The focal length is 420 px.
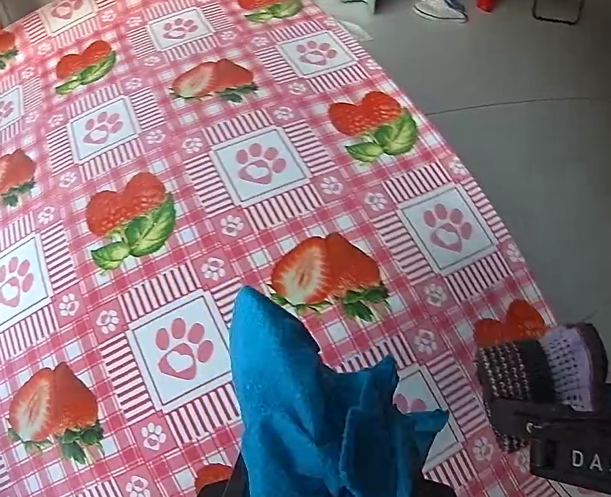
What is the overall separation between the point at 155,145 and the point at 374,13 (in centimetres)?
144.2

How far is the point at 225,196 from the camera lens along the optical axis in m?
0.355

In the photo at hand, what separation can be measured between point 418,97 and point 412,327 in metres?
1.116

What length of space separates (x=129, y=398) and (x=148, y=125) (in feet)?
0.858

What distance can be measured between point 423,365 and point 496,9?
2046 millimetres

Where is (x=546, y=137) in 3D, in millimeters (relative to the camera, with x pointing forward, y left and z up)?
(1250, -811, 428)

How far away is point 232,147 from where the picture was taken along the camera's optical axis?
1.246 feet

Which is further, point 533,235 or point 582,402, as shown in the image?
point 533,235

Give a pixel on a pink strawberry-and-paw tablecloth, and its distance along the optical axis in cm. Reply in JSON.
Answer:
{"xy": [200, 166], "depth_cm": 36.8}

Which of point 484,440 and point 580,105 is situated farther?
point 580,105

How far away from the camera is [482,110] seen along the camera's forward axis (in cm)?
126.0

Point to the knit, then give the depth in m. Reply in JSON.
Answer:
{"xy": [541, 367], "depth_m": 0.181}

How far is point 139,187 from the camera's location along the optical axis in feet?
1.162

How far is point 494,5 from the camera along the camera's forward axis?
1.682 metres

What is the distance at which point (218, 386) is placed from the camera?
282 mm

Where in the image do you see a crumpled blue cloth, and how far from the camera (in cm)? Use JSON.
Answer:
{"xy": [329, 480], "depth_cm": 7.5}

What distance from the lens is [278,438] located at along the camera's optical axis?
7.8 centimetres

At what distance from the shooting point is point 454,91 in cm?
128.7

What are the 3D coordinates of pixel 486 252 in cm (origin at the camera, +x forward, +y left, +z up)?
(34.9, -16.0, 0.1)

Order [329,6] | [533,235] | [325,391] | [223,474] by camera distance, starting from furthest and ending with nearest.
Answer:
[329,6] → [533,235] → [223,474] → [325,391]
